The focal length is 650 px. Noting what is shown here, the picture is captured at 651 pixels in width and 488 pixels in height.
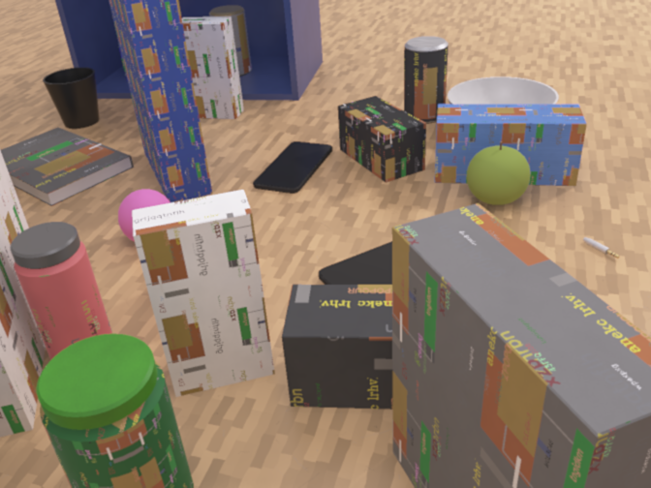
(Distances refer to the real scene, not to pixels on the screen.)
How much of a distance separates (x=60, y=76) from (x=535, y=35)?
956 millimetres

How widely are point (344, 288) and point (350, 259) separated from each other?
0.164 m

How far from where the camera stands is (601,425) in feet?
0.856

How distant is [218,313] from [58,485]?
182 mm

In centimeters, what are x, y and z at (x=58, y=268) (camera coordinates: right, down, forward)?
(-22.7, 2.1, 54.1)

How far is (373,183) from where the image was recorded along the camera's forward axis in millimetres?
881

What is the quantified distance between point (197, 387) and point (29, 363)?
15.4 cm

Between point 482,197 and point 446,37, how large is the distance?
2.421 ft

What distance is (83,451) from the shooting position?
39.0 centimetres

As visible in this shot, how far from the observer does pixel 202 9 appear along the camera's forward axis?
131.7 centimetres

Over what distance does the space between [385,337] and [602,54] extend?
990 millimetres

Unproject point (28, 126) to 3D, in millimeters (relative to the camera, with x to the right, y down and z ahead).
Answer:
(-532, -211, 1140)

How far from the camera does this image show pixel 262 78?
1.233 m

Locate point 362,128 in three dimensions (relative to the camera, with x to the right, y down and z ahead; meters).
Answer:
(0.051, -0.159, 0.889)

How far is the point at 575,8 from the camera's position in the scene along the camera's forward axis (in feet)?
5.031

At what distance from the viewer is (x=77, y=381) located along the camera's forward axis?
0.399 m

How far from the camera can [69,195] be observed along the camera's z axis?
90.2 cm

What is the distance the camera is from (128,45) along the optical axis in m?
0.804
